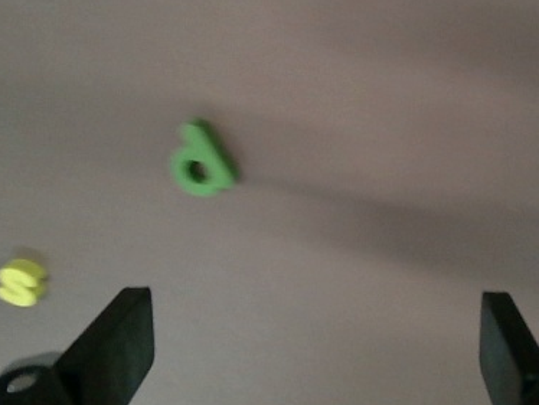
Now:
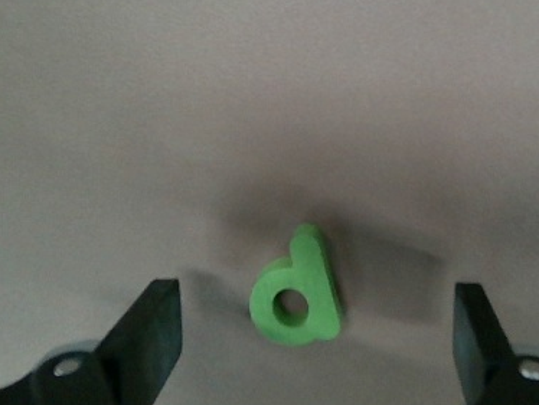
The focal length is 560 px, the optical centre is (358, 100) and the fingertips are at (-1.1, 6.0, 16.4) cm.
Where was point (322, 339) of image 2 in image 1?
[228, 189]
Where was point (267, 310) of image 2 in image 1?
[184, 177]
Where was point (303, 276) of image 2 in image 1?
[201, 152]
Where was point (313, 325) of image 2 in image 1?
[217, 181]
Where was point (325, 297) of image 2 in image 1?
[220, 165]
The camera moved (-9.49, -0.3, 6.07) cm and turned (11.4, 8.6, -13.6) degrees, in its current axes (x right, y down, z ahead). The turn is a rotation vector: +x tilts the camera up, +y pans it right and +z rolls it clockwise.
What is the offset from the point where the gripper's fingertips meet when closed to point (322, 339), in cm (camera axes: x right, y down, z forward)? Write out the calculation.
In image 1: (228, 189)
Lens distortion: small
Without the rotation = (228, 189) rotated by (-11.4, -8.6, 13.6) degrees = (94, 268)
Shift in x = 94 − 322 = -228 px
Pixels from centre = 94 − 358 = -264 px
Depth = (focal length × move right − pixels from centre × move ahead) / shift = (560 × (-9.49) − (-264) × 6.07) / (-228) = (-5314.4 − (-1602.48)) / (-228) = -3711.92 / (-228) = 16.3 cm
Right of the camera = (x − centre x) × depth / focal length = (322 − 358) × 16.3 / 560 = -1.0 cm
Down from the camera = (y − centre y) × depth / focal length = (339 − 100) × 16.3 / 560 = 7.0 cm
From the fingertips = (right, down, depth) − fingertips = (-1.0, 7.0, 16.3) − (-1.1, 6.0, 16.4) = (0.1, 1.0, -0.1) cm
Between the fingers? maybe
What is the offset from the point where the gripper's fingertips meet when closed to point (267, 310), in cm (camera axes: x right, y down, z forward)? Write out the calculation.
In image 1: (184, 177)
Lens distortion: small
Without the rotation = (184, 177) rotated by (-11.4, -8.6, 13.6) degrees = (48, 244)
Shift in x = 48 − 267 = -219 px
Pixels from centre = 48 − 358 = -310 px
Depth = (focal length × move right − pixels from centre × move ahead) / shift = (560 × (-9.49) − (-310) × 6.07) / (-219) = (-5314.4 − (-1881.7)) / (-219) = -3432.7 / (-219) = 15.7 cm
Right of the camera = (x − centre x) × depth / focal length = (267 − 358) × 15.7 / 560 = -2.6 cm
Down from the camera = (y − centre y) × depth / focal length = (310 − 100) × 15.7 / 560 = 5.9 cm
From the fingertips = (right, down, depth) − fingertips = (-2.6, 5.9, 15.7) − (-1.1, 6.0, 16.4) = (-1.5, -0.1, -0.7) cm
Between the fingers? yes
